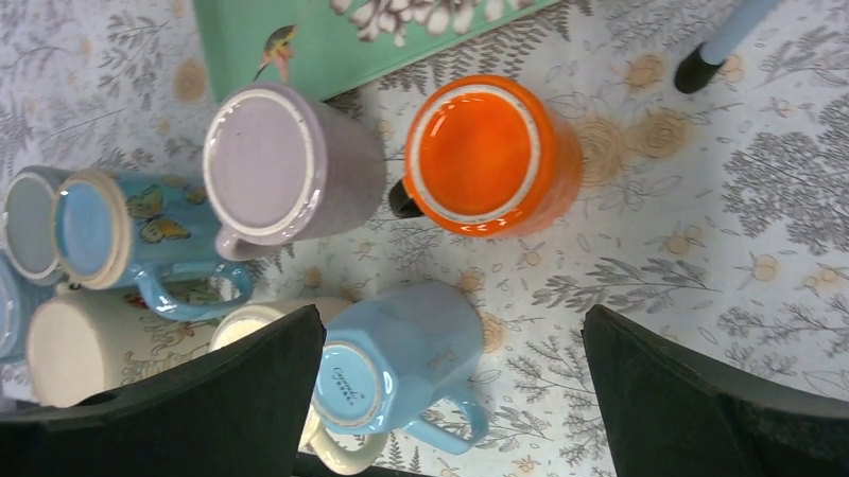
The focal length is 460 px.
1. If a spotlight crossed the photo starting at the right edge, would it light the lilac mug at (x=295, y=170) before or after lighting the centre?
after
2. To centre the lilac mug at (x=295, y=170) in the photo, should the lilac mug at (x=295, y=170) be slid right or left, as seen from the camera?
right
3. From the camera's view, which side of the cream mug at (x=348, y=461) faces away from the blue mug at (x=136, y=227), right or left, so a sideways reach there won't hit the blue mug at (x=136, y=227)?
right
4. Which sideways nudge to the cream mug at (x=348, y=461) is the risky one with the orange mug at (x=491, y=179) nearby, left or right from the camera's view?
right
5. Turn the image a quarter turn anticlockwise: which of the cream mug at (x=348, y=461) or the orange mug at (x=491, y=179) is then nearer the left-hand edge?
the orange mug
